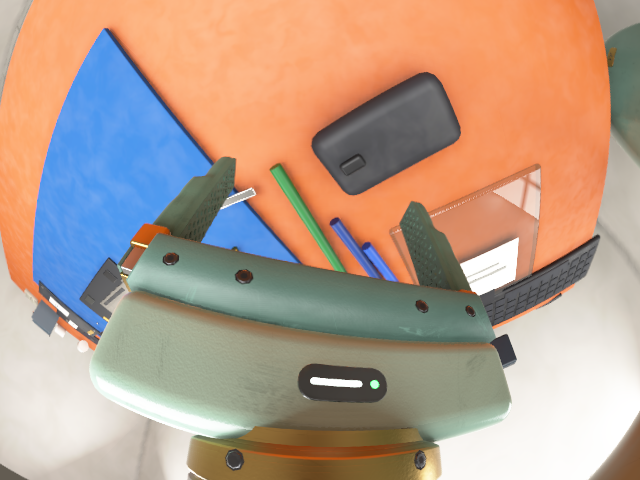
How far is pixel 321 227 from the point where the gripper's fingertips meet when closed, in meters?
0.245

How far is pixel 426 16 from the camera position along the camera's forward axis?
185mm

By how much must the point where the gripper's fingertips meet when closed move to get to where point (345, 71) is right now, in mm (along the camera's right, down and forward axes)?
(27, -166, 92)

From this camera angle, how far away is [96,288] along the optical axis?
1.726 feet

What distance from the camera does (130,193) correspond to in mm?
332

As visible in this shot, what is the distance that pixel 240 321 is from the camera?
0.166 ft

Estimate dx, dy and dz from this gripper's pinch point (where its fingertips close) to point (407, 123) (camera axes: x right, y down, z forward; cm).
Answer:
(9.5, -10.0, 9.4)

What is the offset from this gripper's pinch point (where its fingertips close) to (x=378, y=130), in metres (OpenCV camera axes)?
(0.063, -0.092, 0.102)

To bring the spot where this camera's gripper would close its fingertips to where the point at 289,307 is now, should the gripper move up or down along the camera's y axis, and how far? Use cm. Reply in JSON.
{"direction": "down", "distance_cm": 4.6}

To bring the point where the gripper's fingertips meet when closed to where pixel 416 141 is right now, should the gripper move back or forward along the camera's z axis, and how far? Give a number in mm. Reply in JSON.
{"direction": "forward", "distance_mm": 108}

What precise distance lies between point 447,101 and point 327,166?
0.165 m

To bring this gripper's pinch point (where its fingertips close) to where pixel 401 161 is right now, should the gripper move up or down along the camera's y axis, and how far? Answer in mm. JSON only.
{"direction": "up", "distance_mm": 64}

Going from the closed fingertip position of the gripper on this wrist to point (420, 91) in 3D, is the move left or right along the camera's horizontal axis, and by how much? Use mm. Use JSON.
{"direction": "right", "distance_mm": 106}

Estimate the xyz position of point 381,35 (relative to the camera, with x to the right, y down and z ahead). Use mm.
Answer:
(70, -233, 209)

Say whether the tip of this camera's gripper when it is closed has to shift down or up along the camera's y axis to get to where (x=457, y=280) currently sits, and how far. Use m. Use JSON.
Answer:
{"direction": "down", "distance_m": 0.048}

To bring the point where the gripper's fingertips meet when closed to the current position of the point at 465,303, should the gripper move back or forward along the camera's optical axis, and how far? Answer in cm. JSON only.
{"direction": "back", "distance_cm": 7.8}

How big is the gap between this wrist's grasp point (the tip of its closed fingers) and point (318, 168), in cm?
19.0

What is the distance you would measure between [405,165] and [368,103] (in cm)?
8.7

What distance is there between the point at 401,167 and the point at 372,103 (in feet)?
0.281

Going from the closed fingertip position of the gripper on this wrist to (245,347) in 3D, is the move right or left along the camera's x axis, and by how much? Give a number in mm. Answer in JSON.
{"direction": "left", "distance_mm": 17}
